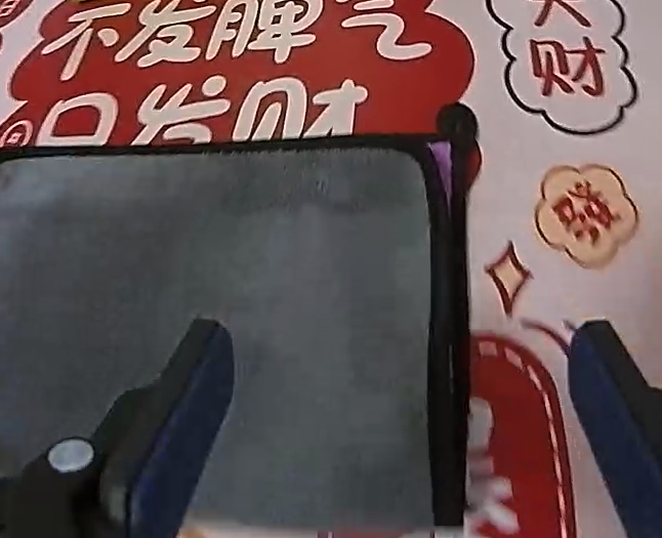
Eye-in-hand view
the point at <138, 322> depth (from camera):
27.5 centimetres
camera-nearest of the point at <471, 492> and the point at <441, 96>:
the point at <471, 492>
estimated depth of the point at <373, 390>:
23.6 centimetres
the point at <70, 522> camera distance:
7.5 centimetres
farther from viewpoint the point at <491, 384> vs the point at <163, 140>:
the point at <163, 140>
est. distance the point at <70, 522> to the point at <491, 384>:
19.9 centimetres
